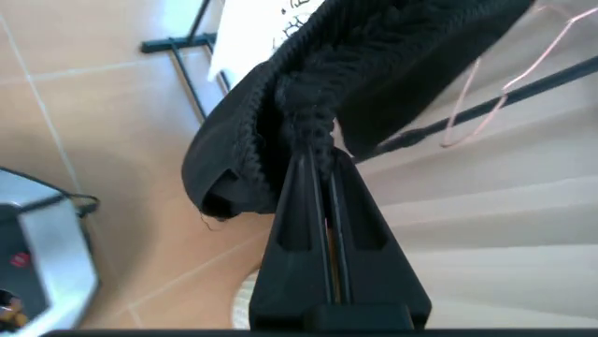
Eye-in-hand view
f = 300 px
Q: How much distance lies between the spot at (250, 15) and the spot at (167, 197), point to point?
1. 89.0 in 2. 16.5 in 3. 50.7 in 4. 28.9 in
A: 4
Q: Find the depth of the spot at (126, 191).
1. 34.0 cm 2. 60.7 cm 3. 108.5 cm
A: 3
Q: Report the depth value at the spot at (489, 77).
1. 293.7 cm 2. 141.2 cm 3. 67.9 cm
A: 3
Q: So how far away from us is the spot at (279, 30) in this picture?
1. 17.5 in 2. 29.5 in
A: 2
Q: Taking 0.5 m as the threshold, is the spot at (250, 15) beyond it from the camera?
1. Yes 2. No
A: 1
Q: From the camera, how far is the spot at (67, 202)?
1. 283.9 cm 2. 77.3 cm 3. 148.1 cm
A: 2
